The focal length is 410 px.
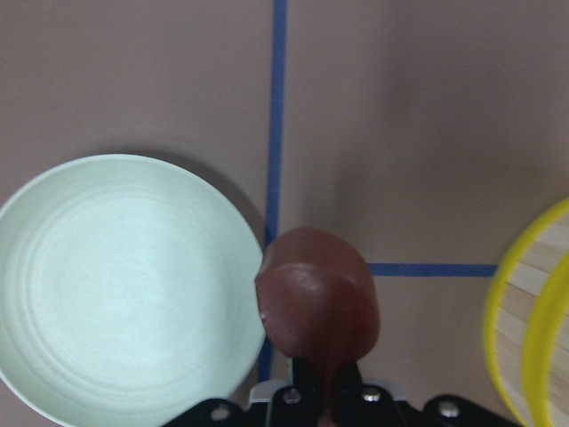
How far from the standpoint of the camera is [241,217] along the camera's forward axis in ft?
0.916

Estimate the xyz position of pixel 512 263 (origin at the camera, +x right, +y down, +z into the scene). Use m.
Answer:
(0.165, 0.038, 0.302)

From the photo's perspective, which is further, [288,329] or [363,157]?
[363,157]

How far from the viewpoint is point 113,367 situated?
308 millimetres

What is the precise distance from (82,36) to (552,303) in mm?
356

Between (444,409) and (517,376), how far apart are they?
0.215 m

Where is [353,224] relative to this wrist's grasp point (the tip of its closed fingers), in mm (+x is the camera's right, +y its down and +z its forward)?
(37, -50, 147)

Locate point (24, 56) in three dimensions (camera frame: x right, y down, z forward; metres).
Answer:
(-0.185, -0.109, 0.286)

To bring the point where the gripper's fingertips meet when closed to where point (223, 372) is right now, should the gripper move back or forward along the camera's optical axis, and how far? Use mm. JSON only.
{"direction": "forward", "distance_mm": 139}

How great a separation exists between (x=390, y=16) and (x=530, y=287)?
0.211 metres

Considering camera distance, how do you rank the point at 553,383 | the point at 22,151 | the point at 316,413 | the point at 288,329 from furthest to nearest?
the point at 22,151 > the point at 553,383 > the point at 288,329 > the point at 316,413

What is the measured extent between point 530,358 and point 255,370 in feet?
0.622

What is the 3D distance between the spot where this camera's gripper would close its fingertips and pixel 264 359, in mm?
168

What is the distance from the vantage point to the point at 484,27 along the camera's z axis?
297mm

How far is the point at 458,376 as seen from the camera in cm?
32.4

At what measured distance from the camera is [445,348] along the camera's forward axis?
1.054ft

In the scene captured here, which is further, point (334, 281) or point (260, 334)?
point (260, 334)

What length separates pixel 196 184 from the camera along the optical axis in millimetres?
278

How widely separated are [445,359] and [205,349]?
0.186 meters

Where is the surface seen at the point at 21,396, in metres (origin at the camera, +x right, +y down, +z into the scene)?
(-0.189, 0.130, 0.289)

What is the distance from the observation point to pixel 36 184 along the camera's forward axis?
0.267 metres

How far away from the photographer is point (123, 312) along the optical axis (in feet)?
0.998

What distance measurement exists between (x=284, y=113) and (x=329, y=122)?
0.033 meters

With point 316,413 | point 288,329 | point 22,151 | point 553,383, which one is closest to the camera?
point 316,413

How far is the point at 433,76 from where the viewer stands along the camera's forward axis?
0.299 metres

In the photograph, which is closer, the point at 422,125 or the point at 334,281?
the point at 334,281

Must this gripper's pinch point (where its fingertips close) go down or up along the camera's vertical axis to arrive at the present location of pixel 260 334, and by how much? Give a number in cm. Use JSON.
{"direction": "down", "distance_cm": 2.7}
